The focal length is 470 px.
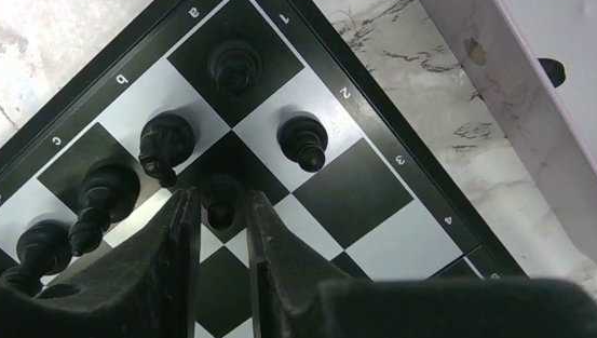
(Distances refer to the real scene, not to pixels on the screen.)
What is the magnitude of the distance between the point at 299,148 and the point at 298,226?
3.6cm

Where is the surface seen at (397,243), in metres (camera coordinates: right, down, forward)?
(0.036, 0.027, 0.182)

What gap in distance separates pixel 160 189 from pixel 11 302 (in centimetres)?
12.9

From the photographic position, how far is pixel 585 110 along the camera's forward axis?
0.185m

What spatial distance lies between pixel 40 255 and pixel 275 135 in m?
0.090

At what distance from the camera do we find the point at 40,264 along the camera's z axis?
0.494ft

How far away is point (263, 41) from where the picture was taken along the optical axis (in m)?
0.145

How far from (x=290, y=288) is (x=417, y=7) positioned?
0.125m

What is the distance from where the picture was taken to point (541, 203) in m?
0.202

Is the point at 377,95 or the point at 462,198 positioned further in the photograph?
the point at 462,198

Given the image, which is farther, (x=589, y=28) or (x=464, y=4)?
(x=589, y=28)

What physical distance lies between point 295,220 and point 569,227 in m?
0.112

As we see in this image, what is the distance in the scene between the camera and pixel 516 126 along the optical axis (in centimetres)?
17.0

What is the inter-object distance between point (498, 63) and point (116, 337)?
130mm

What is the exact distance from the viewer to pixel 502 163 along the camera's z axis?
0.632ft

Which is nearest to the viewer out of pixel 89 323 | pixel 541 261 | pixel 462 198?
pixel 89 323

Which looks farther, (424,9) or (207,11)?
(424,9)

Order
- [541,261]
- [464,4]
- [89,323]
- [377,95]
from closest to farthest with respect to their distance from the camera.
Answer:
1. [89,323]
2. [464,4]
3. [377,95]
4. [541,261]

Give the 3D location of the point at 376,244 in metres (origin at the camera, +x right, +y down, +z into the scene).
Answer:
(0.028, 0.028, 0.181)

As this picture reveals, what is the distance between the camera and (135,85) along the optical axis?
145 mm

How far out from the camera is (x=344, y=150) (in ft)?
0.538

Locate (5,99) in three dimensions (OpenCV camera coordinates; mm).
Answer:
(-106, -25, 157)

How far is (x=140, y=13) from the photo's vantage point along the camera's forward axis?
5.45 inches
